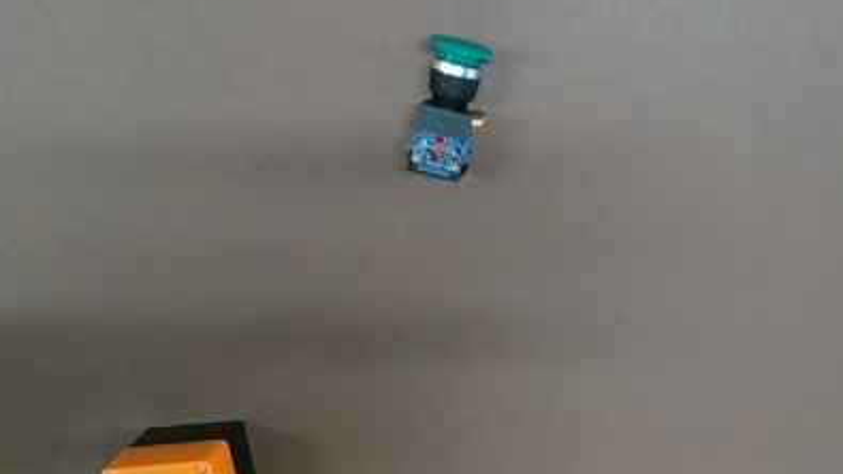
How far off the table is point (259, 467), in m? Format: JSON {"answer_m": 0.000}
